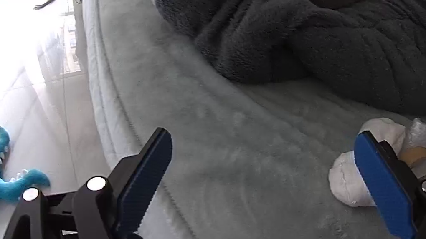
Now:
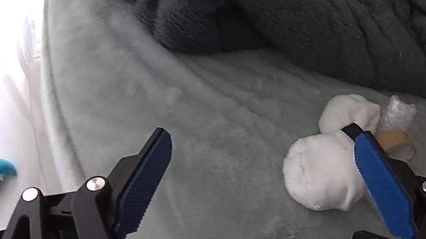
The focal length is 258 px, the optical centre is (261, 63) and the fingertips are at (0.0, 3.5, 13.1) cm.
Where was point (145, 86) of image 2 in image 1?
[214, 111]
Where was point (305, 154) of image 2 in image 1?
[345, 163]
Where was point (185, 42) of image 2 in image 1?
[244, 74]
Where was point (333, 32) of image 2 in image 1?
[366, 65]
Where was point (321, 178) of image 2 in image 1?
[357, 179]
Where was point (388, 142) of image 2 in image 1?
[412, 157]
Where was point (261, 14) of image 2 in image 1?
[310, 51]
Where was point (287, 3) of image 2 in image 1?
[332, 43]
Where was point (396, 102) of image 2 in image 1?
[418, 123]
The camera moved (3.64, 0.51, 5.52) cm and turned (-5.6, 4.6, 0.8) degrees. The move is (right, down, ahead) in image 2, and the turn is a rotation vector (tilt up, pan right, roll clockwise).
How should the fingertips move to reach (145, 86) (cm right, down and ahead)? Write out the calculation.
In image 1: (214, 111)
Lens distortion: too large to triangulate
Depth by eye ≈ 23.3 cm
Right of the camera ≈ -11.4 cm
Down from the camera ≈ 2.3 cm
From the fingertips = (right, down, depth) - fingertips = (-11.4, 2.3, 23.3) - (0.0, 3.5, 13.1) = (-11.4, -1.2, 10.2) cm
Between the fingers? no
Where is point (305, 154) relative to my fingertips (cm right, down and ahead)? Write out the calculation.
In image 1: (345, 163)
Lens distortion: too large to triangulate
Depth by eye ≈ 19.3 cm
Right of the camera ≈ 3.4 cm
Down from the camera ≈ 7.3 cm
From the fingertips = (right, down, depth) - fingertips = (3.4, 7.3, 19.3) - (0.0, 3.5, 13.1) = (3.4, 3.8, 6.2) cm
Between the fingers? no
